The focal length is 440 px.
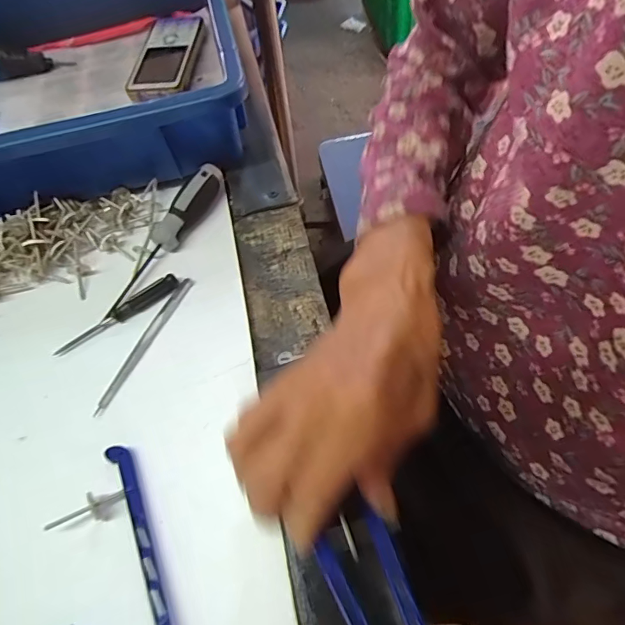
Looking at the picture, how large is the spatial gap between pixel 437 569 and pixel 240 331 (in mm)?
210

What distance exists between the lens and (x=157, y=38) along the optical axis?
1.517 feet

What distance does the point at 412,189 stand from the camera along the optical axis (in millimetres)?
242

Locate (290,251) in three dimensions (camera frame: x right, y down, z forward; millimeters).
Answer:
(-16, -46, 330)

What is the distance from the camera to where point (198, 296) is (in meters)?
0.314

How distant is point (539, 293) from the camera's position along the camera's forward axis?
8.83 inches

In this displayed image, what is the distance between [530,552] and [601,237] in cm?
21.7

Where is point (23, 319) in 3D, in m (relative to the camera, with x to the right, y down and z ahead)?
(-0.211, 0.005, 0.322)

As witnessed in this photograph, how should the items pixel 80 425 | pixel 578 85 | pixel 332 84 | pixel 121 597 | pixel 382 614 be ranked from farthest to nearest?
pixel 332 84 > pixel 80 425 > pixel 121 597 > pixel 382 614 > pixel 578 85

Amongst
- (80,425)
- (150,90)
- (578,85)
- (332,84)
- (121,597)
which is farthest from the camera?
(332,84)

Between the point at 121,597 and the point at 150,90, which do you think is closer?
the point at 121,597

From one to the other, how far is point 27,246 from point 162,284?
112mm

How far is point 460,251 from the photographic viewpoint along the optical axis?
25.4 centimetres

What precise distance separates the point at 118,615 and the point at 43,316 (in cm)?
20.7

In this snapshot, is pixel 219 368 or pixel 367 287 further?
pixel 219 368

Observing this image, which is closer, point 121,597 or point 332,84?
point 121,597

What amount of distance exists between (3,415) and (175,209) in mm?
179

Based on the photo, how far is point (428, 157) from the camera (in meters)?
0.255

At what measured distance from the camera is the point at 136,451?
0.838ft

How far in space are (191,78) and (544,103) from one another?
0.372m

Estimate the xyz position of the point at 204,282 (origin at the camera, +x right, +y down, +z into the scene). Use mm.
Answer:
(-78, -21, 319)

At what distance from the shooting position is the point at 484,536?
30.6 centimetres

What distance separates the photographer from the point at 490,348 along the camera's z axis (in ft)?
0.876
